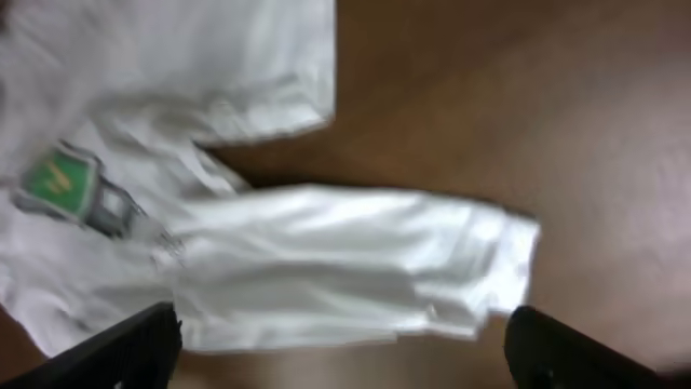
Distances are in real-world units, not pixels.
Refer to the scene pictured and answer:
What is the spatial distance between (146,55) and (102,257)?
0.244 metres

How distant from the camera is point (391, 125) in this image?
28.1 cm

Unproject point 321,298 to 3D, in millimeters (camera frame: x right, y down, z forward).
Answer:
(-21, 107, 354)

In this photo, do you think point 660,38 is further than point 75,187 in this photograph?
No

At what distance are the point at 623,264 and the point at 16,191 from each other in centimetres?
60.8

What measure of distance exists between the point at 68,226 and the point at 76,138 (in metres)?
0.110

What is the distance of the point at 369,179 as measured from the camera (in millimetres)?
301

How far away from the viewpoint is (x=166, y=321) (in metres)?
0.089

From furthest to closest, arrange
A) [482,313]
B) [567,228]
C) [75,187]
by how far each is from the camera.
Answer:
[75,187]
[482,313]
[567,228]

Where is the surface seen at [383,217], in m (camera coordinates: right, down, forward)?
(0.037, 0.022, 0.310)

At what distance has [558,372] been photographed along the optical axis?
0.074 m

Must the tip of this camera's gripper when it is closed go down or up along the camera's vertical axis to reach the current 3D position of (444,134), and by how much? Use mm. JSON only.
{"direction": "up", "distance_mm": 81}

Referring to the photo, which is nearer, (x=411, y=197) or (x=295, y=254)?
(x=411, y=197)

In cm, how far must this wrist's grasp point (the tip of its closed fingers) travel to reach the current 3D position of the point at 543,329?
4.9

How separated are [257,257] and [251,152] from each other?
108mm

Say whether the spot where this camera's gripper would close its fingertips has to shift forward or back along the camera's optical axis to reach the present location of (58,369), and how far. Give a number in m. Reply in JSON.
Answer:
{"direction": "back", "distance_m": 0.036}

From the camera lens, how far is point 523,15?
23.7 centimetres

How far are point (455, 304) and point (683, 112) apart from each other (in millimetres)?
220

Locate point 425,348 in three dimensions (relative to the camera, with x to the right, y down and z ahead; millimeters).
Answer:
(83, 155, 348)

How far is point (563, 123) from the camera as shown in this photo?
0.254m

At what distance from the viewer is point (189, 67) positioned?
0.995 ft

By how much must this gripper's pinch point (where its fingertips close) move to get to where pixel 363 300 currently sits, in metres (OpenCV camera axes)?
(0.021, 0.071, 0.249)

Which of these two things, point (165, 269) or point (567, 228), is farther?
point (165, 269)

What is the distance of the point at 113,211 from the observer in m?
0.375

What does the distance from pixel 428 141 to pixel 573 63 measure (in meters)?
0.111

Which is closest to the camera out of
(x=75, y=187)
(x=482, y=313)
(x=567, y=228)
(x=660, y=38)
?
(x=660, y=38)

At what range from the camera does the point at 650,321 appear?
290 millimetres
